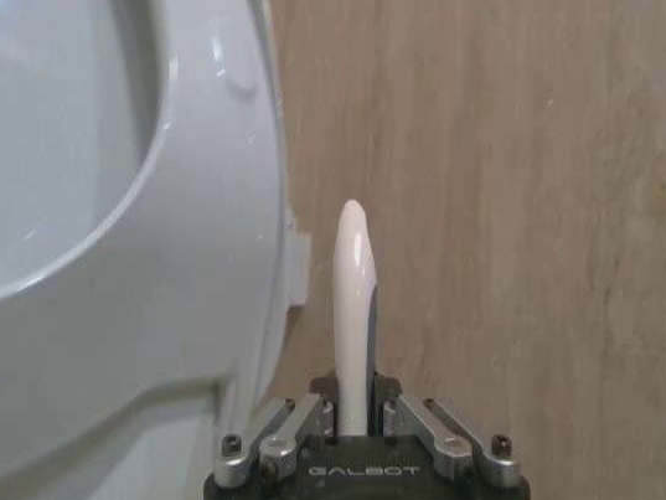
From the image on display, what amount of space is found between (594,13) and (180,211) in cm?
47.6

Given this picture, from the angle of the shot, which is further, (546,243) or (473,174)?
(473,174)

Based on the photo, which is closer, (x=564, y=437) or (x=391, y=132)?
(x=564, y=437)

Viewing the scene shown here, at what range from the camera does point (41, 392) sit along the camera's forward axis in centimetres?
19.6

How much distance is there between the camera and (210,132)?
0.261 metres

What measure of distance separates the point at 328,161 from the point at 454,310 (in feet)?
0.921

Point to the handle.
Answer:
(354, 290)

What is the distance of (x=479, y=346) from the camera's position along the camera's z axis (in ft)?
1.635

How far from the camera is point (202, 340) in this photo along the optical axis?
0.844 feet

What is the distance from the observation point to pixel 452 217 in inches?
20.95

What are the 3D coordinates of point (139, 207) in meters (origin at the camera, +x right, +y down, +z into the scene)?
(-0.108, -0.018, 0.227)

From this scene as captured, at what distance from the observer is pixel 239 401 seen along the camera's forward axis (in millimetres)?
280

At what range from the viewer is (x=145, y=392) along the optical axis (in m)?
0.238

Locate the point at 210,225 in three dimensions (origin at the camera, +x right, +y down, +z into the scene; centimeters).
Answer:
(-7.8, -1.2, 25.7)

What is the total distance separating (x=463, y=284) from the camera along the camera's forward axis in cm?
51.6

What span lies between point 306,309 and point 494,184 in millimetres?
326

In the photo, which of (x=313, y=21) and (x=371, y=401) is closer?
(x=371, y=401)

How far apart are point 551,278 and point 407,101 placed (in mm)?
270
